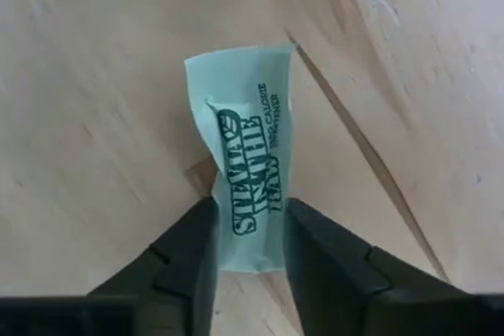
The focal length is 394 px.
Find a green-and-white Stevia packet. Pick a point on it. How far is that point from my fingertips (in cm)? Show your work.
Where the fingertips would meet: at (259, 220), depth ≈ 10.9 cm
Green-and-white Stevia packet: at (245, 160), depth ≈ 9.5 cm
Ahead = object depth - fingertip depth = 9.5 - 10.9 = -1.4 cm
Right of the fingertips ≈ -0.5 cm
Down from the fingertips ≈ -1.7 cm
Straight-line distance = √(ahead² + right² + down²) = √((-1.4)² + (-0.5)² + (-1.7)²) = 2.3 cm
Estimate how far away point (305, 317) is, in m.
0.09
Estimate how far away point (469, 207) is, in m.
0.10
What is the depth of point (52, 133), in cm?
10.2
